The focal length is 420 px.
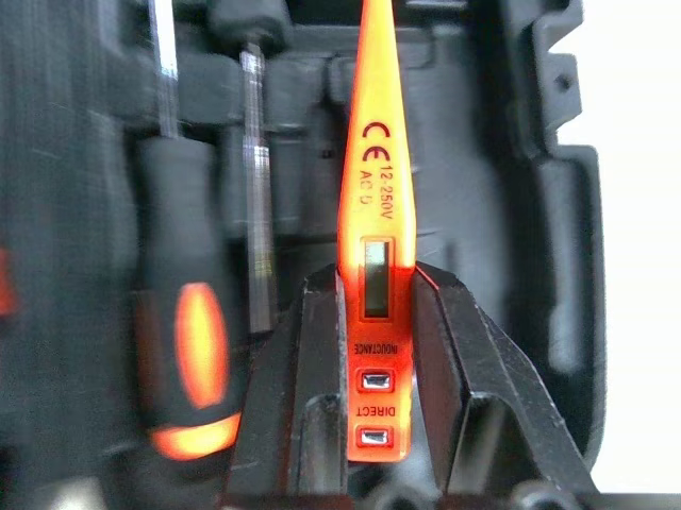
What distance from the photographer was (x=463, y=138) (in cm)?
14.6

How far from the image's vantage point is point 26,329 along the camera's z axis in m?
0.092

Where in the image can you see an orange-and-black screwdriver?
(187, 340)

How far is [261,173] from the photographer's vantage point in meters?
0.126

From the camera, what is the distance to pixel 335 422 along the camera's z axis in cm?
6.0

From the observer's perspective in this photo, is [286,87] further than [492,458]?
Yes

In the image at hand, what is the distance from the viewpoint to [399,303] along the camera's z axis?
0.089 m

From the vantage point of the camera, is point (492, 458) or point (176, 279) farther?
point (176, 279)

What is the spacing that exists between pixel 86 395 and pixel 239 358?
0.037 meters

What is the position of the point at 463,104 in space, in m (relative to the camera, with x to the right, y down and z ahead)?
(0.043, -0.053, 0.147)

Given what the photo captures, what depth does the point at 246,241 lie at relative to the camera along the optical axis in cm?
12.3

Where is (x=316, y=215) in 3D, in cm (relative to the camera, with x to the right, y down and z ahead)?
(-0.7, -1.3, 13.1)

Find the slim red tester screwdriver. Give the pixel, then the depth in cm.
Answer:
(374, 213), 8.8 cm

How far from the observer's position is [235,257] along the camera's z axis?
0.398ft

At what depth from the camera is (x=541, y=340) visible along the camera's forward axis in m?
0.129

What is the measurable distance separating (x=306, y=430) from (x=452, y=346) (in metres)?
0.026

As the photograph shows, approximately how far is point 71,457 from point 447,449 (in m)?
0.087

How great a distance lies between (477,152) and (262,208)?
0.077 meters

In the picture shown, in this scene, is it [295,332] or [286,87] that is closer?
[295,332]
